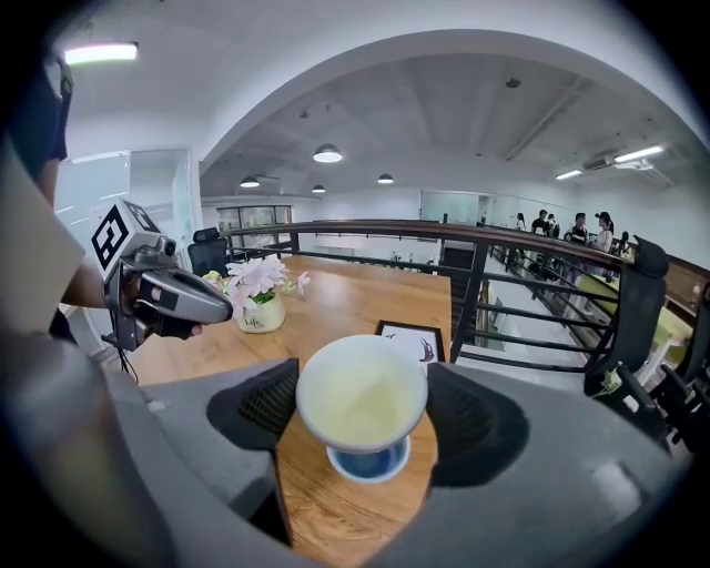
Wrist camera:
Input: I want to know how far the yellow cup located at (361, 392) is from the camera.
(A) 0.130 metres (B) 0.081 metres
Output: (B)
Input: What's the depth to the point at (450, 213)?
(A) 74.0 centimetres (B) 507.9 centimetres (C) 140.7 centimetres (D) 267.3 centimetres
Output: (B)
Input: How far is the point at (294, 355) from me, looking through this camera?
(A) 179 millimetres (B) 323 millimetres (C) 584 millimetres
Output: (B)
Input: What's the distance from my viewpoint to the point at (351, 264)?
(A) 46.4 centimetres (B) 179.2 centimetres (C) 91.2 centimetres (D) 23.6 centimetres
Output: (C)
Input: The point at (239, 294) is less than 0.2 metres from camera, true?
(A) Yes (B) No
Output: (B)
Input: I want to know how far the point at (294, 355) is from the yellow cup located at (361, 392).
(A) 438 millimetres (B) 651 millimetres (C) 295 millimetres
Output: (C)
